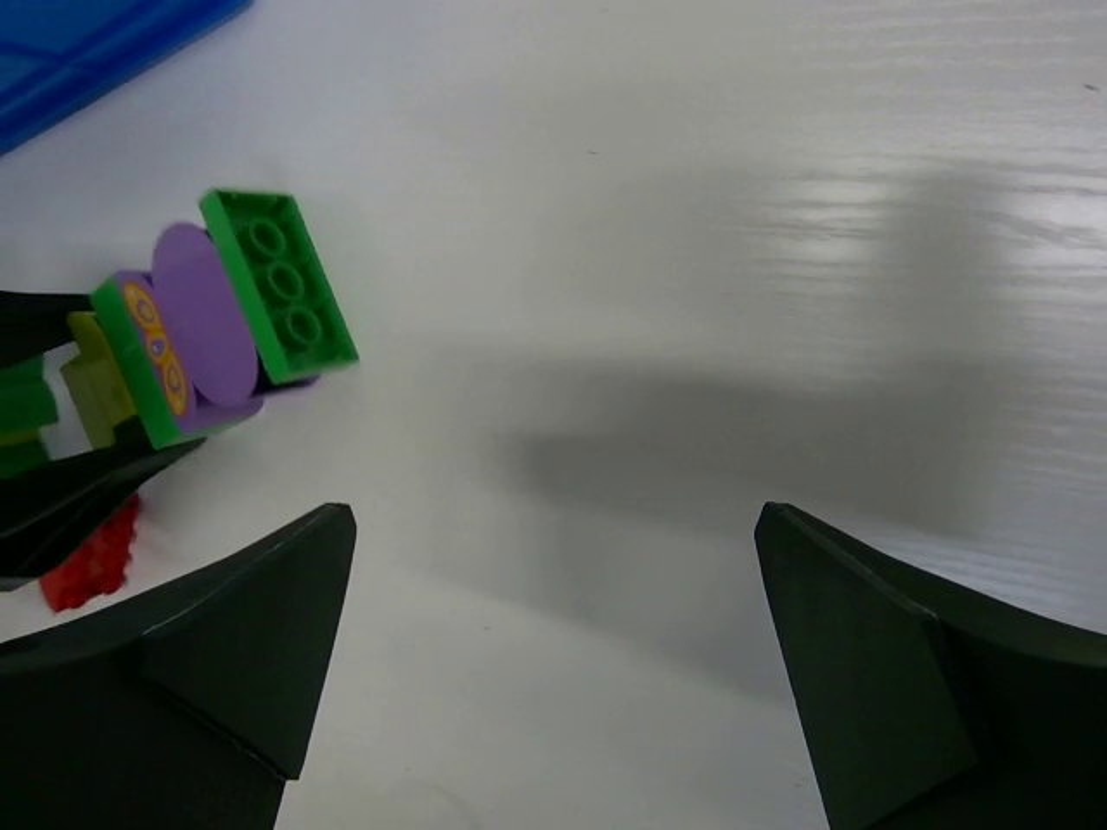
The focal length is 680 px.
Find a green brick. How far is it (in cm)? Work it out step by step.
Position in the image: (260, 232)
Edges: (242, 193), (316, 374)
Apparent span = √((316 − 242)² + (374 − 193)²) = 196 px
Physical span ≈ 6.3 cm
Depth = focal length × physical span / apparent span = 680 × 6.3 / 196 = 21.9 cm
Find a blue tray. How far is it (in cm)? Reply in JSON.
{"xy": [66, 51], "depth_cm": 24.1}
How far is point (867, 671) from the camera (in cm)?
9.8
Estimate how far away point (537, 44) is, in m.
0.19
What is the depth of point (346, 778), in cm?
29.6
